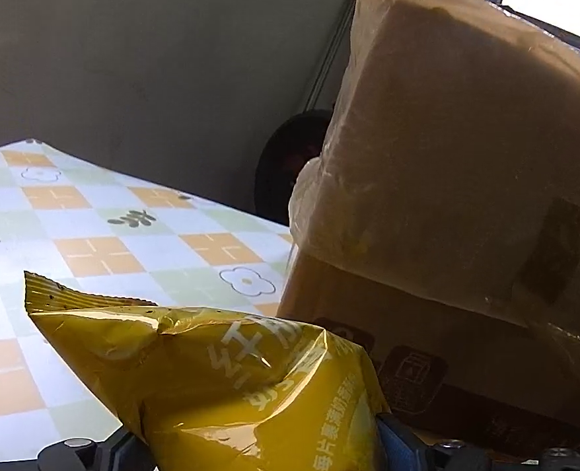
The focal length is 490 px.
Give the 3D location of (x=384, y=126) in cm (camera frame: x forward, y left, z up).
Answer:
(20.1, -3.9, 4.6)

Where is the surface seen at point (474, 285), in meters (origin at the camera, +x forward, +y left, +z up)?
(0.219, -0.086, -0.022)

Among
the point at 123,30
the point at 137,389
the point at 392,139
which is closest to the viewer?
the point at 137,389

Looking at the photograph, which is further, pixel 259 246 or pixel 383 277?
pixel 259 246

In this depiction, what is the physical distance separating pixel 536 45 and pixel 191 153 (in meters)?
1.269

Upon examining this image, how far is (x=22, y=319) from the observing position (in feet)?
0.816

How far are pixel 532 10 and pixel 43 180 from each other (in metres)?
1.519

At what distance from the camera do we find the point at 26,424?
187mm

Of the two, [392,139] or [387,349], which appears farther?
[387,349]

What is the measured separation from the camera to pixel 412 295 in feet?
0.751

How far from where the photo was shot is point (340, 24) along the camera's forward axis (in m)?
1.553

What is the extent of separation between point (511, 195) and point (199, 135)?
1250mm

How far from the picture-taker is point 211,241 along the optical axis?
1.383 ft

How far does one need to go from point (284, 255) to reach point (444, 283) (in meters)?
0.232

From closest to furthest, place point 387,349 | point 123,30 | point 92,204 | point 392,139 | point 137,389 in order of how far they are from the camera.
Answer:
point 137,389
point 392,139
point 387,349
point 92,204
point 123,30

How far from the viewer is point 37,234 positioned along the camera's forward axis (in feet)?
1.116

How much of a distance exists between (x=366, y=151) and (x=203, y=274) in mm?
196

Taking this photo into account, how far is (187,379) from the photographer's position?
0.106 metres

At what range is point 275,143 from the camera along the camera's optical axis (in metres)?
1.435

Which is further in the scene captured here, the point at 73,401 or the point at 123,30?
the point at 123,30

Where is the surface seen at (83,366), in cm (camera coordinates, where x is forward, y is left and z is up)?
(9.8, 4.5, -2.8)

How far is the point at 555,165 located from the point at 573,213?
0.025 m

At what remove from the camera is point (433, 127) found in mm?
197
